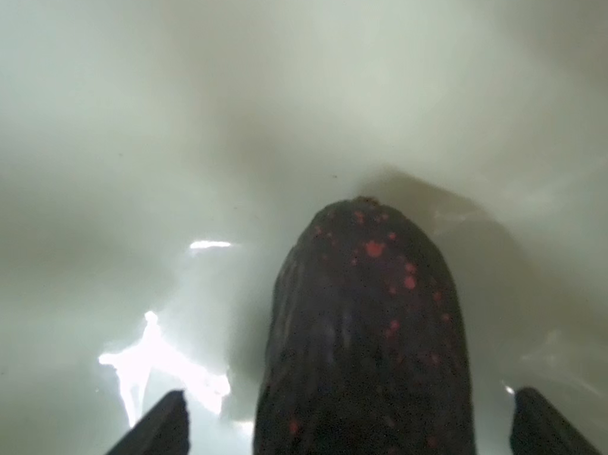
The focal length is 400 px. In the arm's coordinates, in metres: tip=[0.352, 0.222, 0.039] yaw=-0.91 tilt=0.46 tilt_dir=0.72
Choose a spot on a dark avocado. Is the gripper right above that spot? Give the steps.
Dark avocado: pixel (364, 355)
Where the gripper would land: (348, 410)
Gap right in the image ≈ 0.003 m
Gap up in the image ≈ 0.020 m
Image right, in the arm's axes = (cos(yaw), sin(yaw)) = (cos(-0.91), sin(-0.91)) = (0.614, -0.790)
Image up, in the arm's axes = (-sin(yaw), cos(yaw)) = (0.790, 0.614)
Move = gap right · image right + gap up · image up = 0.003 · (0.614, -0.790) + 0.020 · (0.790, 0.614) = (0.018, 0.010) m
New position = tip + move = (0.352, 0.222) + (0.018, 0.010) = (0.370, 0.232) m
Length of the move = √(0.018² + 0.010²) = 0.021 m
Lined up (within 0.02 m)? 0.021 ≥ 0.02, so no
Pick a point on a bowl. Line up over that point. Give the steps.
Bowl: pixel (346, 46)
Where the gripper would land: (348, 410)
Gap right in the image ≈ 0.000 m
Gap up in the image ≈ 0.075 m
Image right, in the arm's axes = (cos(yaw), sin(yaw)) = (cos(-0.91), sin(-0.91)) = (0.614, -0.790)
Image up, in the arm's axes = (-sin(yaw), cos(yaw)) = (0.790, 0.614)
Move = gap right · image right + gap up · image up = 0.000 · (0.614, -0.790) + 0.075 · (0.790, 0.614) = (0.059, 0.046) m
New position = tip + move = (0.352, 0.222) + (0.059, 0.046) = (0.411, 0.268) m
Length of the move = √(0.059² + 0.046²) = 0.075 m
Lined up already (within 0.02 m)? 0.075 ≥ 0.02, so no
